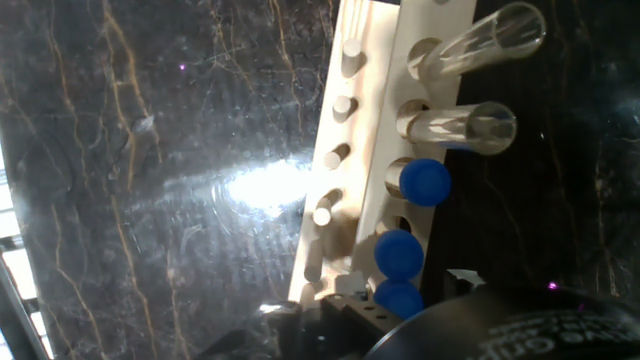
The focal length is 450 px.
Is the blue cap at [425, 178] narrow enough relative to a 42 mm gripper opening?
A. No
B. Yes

B

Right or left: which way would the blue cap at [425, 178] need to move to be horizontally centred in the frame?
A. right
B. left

B

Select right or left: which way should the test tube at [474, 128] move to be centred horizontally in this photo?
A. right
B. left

B

